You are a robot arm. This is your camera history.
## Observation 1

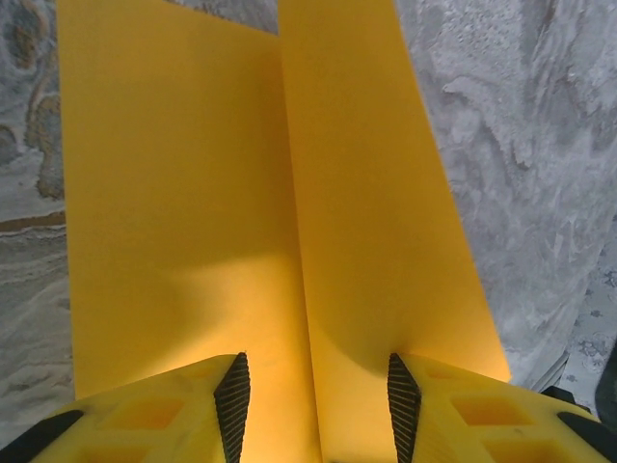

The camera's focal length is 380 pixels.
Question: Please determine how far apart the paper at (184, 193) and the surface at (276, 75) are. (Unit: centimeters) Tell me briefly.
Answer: Around 3.7 centimetres, point to point.

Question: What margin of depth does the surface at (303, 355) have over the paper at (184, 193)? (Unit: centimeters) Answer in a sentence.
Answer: It's 4.0 centimetres deeper.

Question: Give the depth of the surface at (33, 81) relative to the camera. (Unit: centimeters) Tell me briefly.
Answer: Depth: 6.3 centimetres.

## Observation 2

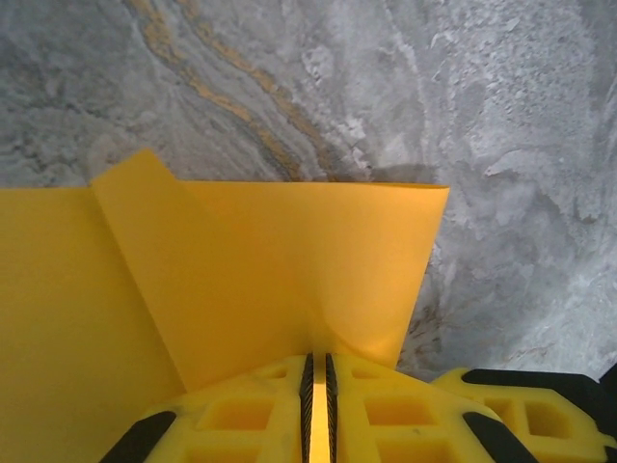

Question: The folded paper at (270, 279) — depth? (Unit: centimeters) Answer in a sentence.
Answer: The camera is 7.5 centimetres from the folded paper at (270, 279).

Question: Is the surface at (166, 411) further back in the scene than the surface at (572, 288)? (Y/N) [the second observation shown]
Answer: N.

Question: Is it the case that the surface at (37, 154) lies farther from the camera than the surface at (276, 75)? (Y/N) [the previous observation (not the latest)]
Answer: N.

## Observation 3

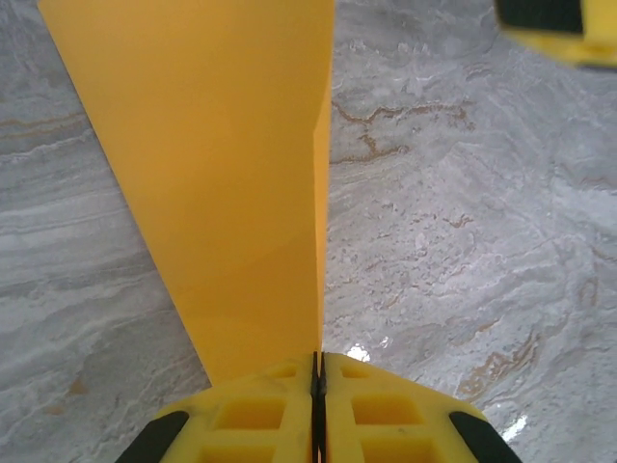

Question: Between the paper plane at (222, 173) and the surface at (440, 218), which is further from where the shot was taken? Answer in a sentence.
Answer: The surface at (440, 218) is farther.

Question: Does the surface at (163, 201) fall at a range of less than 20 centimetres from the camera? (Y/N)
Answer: Y.

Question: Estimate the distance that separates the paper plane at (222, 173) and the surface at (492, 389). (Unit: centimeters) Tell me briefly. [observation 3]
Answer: roughly 14.4 centimetres

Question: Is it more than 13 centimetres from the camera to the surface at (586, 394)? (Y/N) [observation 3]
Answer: Y.

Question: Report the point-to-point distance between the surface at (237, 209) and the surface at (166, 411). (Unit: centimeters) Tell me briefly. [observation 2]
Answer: approx 3.6 centimetres

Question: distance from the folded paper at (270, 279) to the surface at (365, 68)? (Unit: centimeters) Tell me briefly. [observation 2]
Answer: Close to 4.6 centimetres.

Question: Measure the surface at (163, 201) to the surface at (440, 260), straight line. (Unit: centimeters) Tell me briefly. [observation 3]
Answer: Roughly 11.1 centimetres in a straight line.

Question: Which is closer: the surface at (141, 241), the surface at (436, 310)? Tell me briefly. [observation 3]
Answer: The surface at (141, 241).

